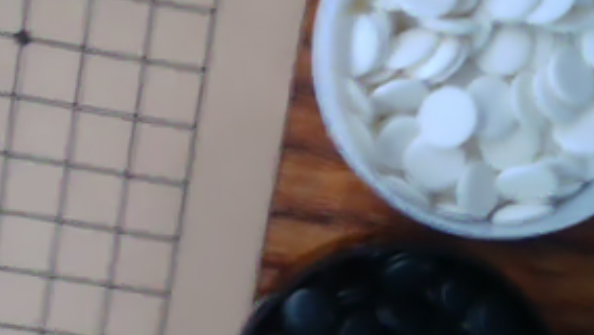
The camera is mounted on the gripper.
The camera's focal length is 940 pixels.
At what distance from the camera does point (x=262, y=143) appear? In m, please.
0.37 m
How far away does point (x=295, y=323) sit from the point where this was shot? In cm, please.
33 cm
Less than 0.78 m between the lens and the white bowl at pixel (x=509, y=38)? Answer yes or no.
yes
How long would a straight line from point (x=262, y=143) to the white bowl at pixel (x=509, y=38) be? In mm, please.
102 mm
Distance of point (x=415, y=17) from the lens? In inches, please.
13 in
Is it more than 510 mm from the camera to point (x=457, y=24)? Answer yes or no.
no
